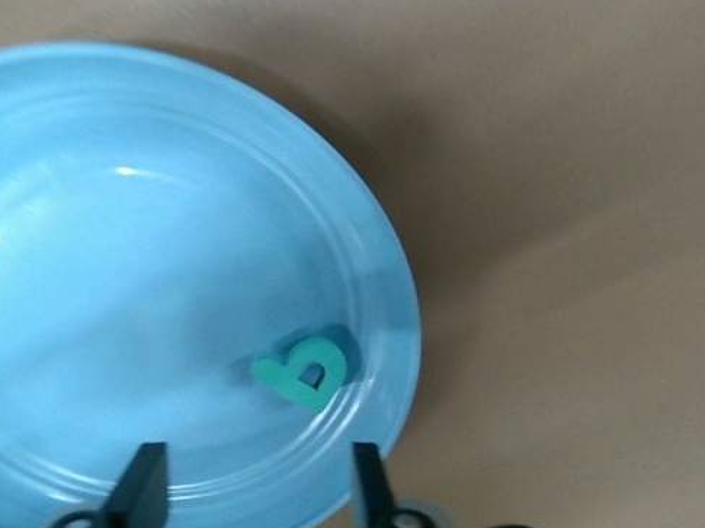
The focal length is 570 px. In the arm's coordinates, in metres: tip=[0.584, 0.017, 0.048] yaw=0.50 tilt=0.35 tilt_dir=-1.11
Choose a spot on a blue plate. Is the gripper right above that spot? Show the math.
Blue plate: pixel (0, 194)
Spot straight below the gripper: (265, 382)
Offset right in the image ≈ -0.082 m
Offset up in the image ≈ 0.070 m
Image right, in the arm's axes = (cos(yaw), sin(yaw)) = (cos(0.50), sin(0.50)) = (0.878, 0.479)
Image up, in the arm's axes = (-sin(yaw), cos(yaw)) = (-0.479, 0.878)
Move = offset right * image right + offset up * image up = -0.082 * (0.878, 0.479) + 0.070 * (-0.479, 0.878) = (-0.106, 0.022) m
Goal = tip + move = (0.584, 0.017) + (-0.106, 0.022) = (0.478, 0.039) m
Distance to move = sqrt((-0.106)^2 + 0.022^2) = 0.108 m
Lined up (within 0.02 m)? 0.108 >= 0.02, so no
